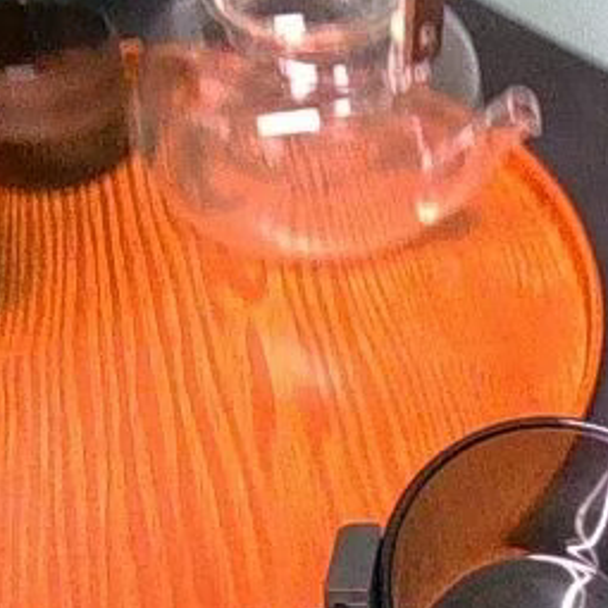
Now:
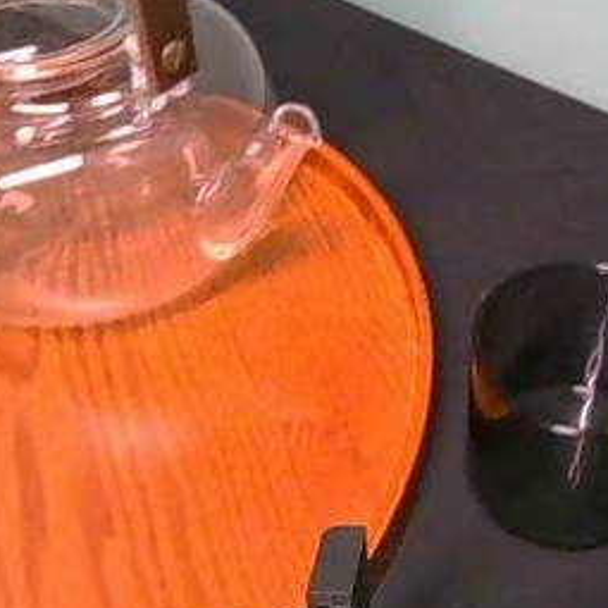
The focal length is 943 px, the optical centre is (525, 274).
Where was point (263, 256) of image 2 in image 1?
[453, 229]
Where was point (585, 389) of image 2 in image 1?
out of view
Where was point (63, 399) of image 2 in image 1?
[285, 319]
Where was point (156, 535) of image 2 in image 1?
[364, 437]
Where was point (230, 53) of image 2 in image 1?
[457, 48]
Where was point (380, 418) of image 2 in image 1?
[552, 371]
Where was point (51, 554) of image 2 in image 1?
[279, 439]
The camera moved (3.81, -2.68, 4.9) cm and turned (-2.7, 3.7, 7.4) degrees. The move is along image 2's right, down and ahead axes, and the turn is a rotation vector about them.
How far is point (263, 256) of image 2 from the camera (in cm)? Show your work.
Same point in image 1: (453, 229)
Lens distortion: small
With the camera's turn undone = (453, 229) rotated by (2.7, -3.7, -7.4) degrees = (383, 198)
Disparity in x = 383 − 263 = 120 px
Pixels from centre = 383 − 525 = -142 px
Depth = (focal length × move right − pixels from centre × move ahead) / disparity = (943 × 3.81 − (-142) × 4.9) / 120 = (3592.83 − (-695.8)) / 120 = 4288.63 / 120 = 35.7 cm
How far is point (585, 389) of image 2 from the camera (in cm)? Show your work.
Same point in image 1: out of view, so can't triangulate
Estimated depth ≈ 32.0 cm
